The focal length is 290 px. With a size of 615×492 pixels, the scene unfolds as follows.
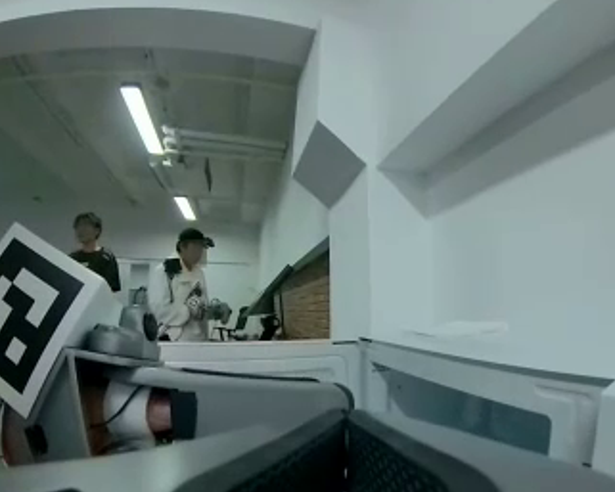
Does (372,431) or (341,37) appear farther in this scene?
(341,37)

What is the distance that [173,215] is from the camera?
211.29 inches

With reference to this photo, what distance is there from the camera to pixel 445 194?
75.9 cm

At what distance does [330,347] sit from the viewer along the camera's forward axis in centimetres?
39.4

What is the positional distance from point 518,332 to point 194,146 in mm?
3441

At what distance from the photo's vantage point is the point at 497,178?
574 mm

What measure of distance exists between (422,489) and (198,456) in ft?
0.206

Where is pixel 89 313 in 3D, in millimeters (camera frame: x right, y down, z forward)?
(-88, 25, 102)

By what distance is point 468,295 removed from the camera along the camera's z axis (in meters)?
0.643

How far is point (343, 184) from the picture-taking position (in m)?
1.005

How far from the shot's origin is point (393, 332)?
735 millimetres

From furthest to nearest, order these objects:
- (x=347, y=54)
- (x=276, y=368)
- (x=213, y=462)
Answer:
(x=347, y=54)
(x=276, y=368)
(x=213, y=462)

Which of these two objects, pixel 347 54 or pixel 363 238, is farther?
pixel 347 54

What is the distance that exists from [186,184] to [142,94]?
2.093 m

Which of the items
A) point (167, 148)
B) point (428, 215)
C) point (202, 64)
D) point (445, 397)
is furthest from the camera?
point (167, 148)

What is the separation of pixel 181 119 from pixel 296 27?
8.724 ft

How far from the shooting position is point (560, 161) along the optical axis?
41.2cm

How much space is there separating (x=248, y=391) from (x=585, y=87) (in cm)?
67.2

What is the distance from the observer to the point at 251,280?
212.67 inches

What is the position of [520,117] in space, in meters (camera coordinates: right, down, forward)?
(0.450, -0.292, 0.504)

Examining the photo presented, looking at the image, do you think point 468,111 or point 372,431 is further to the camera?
point 468,111

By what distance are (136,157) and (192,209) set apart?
1.357 meters

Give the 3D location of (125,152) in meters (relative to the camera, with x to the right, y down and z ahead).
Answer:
(-2.725, -1.409, 3.994)
